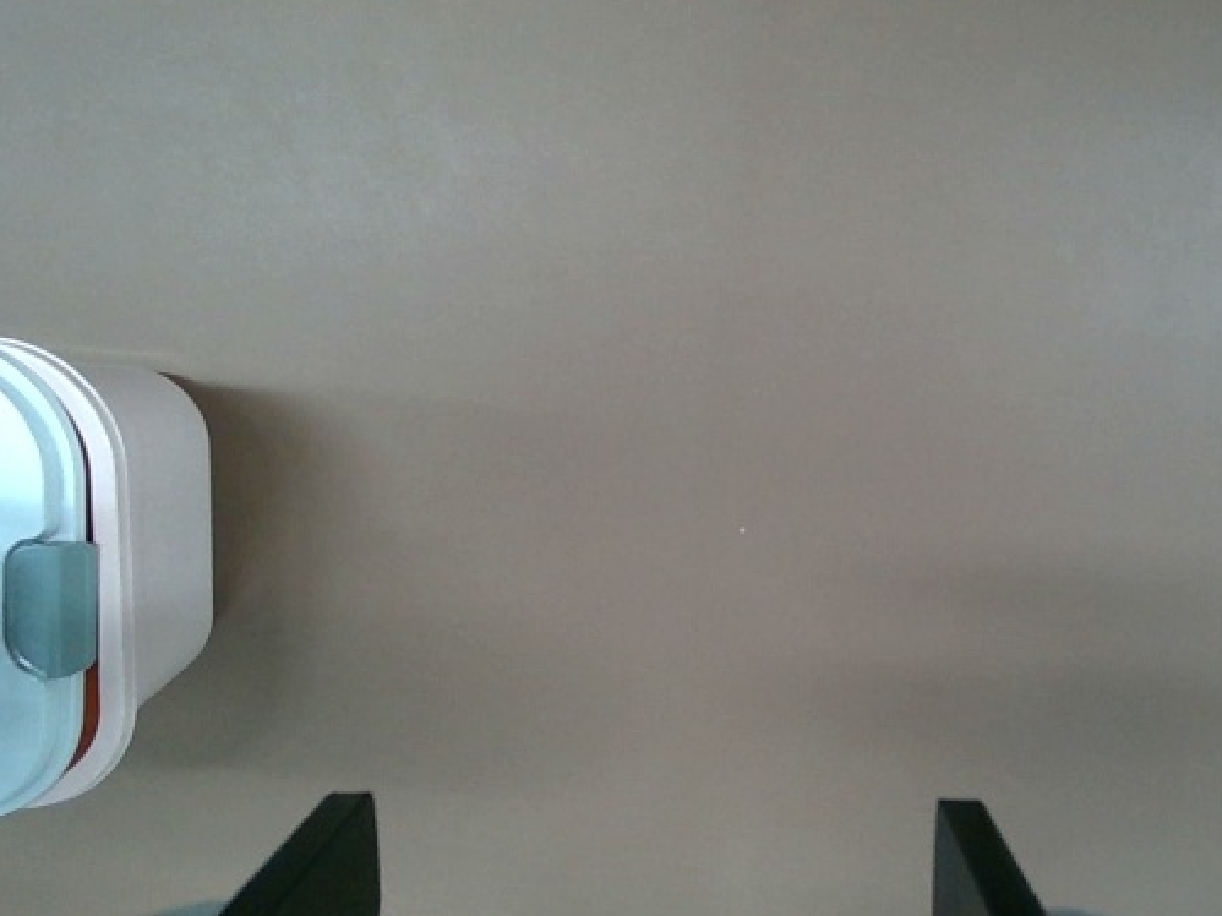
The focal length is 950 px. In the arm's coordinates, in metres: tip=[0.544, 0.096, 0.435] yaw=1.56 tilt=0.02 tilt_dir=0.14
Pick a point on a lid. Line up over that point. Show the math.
Lid: at (18, 559)
Going straight down, the gripper lands at: (701, 478)
Gap right in the picture ≈ -0.313 m
Gap up in the picture ≈ -0.012 m
Picture right, in the arm's axes = (cos(yaw), sin(yaw)) = (cos(1.56), sin(1.56)) = (0.011, 1.000)
Picture up, in the arm's axes = (-sin(yaw), cos(yaw)) = (-1.000, 0.011)
Move = gap right · picture right + gap up · picture up = -0.313 · (0.011, 1.000) + (-0.012) · (-1.000, 0.011) = (0.009, -0.313) m
Target = tip + move = (0.544, 0.096) + (0.009, -0.313) = (0.553, -0.217) m
Length of the move = √(0.009² + (-0.313)²) = 0.313 m
Already lined up (within 0.02 m)? 0.313 ≥ 0.02, so no
